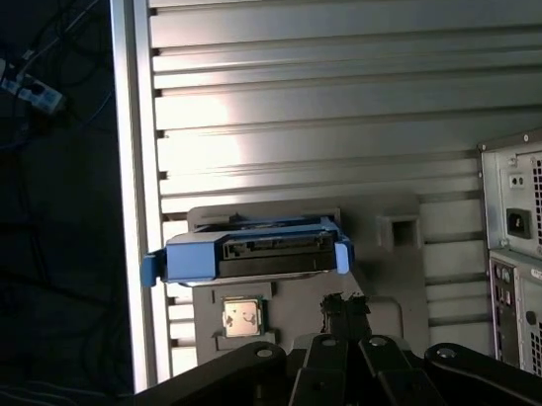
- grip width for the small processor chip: 3.5 cm
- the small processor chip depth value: 34.8 cm
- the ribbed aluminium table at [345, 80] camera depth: 37.4 cm
